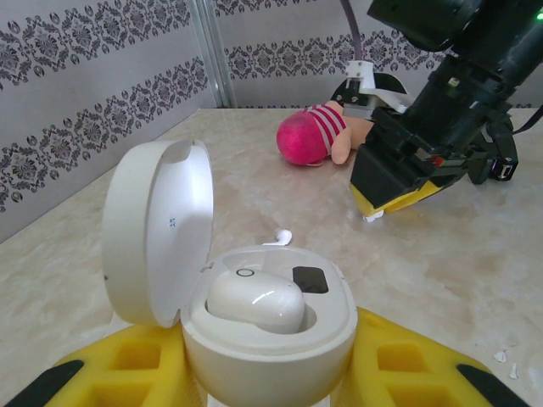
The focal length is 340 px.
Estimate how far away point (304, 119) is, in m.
0.43
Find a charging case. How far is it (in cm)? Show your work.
Location: (159, 275)
Endpoints: (110, 183), (334, 388)
Size in pixels = sqrt((334 - 110)^2 + (388 - 183)^2) = 304 px
Physical size ≈ 6.0 cm
Depth = focal length * physical size / size in pixels = 340 * 6.0 / 304 = 6.7 cm
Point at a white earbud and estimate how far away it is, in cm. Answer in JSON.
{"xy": [283, 235], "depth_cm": 33.3}
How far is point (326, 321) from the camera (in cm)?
6.7
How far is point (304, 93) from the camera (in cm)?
72.0
